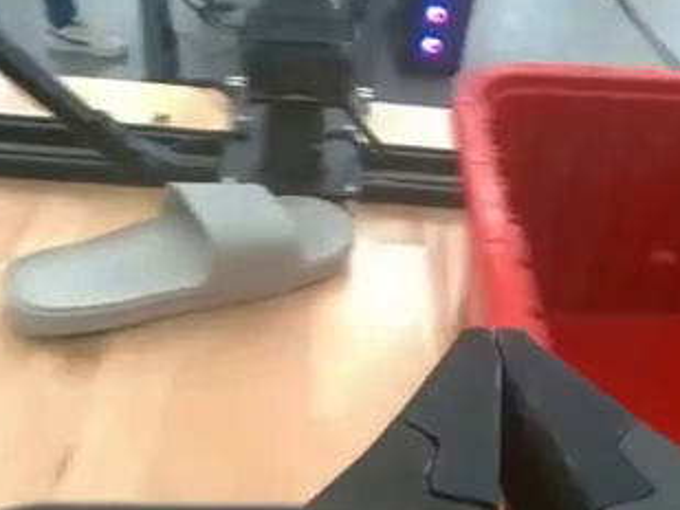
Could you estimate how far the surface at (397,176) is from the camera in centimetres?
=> 68.4 cm
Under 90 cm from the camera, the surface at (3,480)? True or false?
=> true
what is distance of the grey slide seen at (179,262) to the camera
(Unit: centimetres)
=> 54.7 cm
